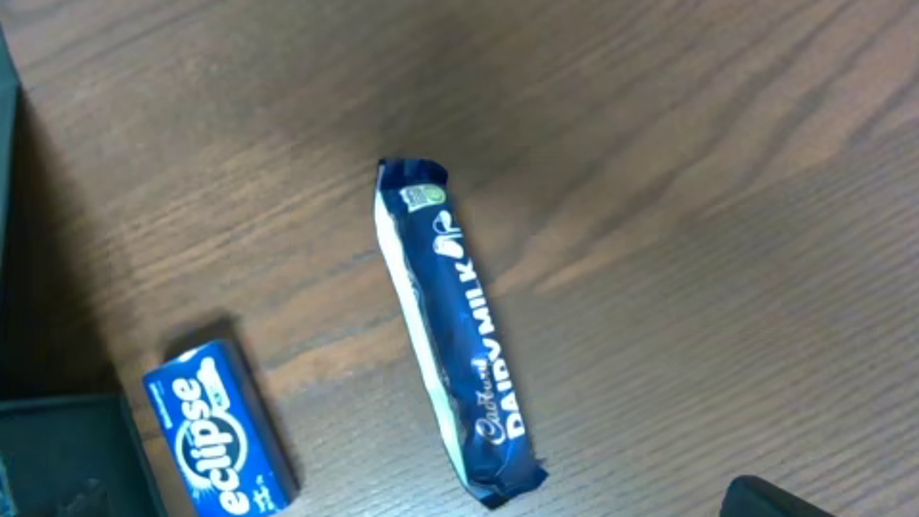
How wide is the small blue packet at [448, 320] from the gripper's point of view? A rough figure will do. Probably around 4 cm.
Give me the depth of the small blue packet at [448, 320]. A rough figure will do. It's 25 cm away.
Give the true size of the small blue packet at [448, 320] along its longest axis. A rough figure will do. Around 14 cm long.
